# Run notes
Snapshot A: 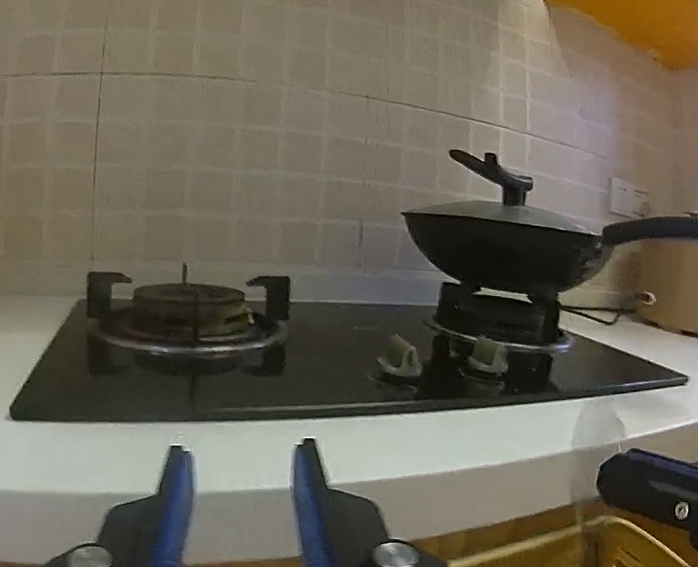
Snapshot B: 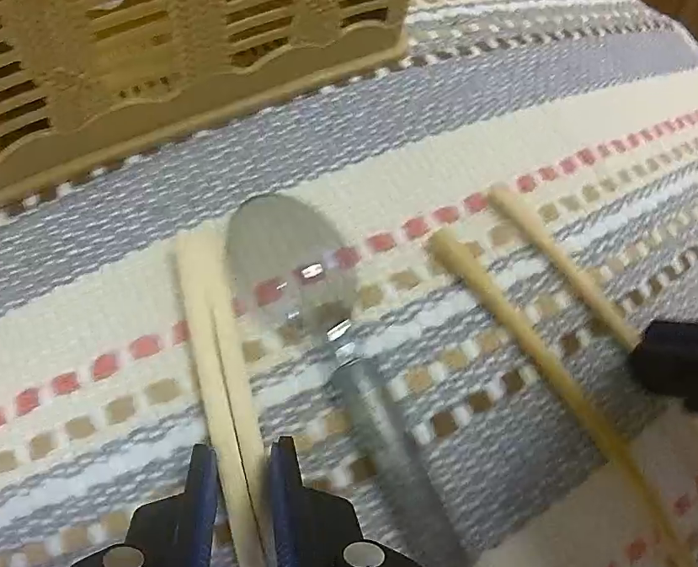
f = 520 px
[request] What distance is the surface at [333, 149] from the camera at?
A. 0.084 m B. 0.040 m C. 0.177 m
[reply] C
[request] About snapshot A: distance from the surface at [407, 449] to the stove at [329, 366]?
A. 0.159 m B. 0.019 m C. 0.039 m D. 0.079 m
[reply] A
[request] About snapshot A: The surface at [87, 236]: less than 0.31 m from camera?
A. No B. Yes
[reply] A
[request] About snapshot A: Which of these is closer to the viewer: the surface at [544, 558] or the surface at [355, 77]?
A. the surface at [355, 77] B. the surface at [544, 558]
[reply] B
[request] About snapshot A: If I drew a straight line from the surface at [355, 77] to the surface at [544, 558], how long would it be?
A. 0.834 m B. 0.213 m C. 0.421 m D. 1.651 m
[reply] A
